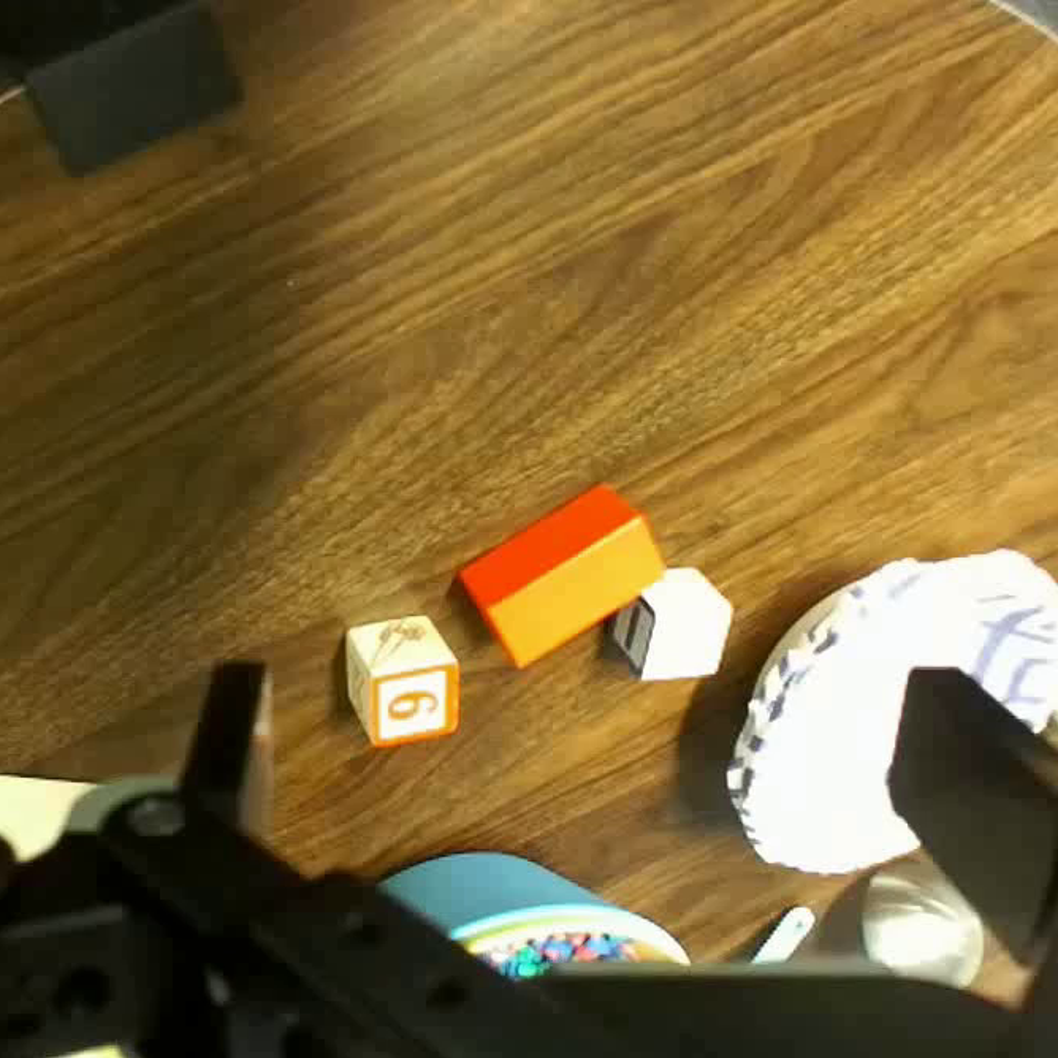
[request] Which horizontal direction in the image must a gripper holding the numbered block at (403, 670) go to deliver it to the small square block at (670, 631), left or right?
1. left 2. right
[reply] 2.
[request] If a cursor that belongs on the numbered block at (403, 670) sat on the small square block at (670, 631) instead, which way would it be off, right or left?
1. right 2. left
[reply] 1.
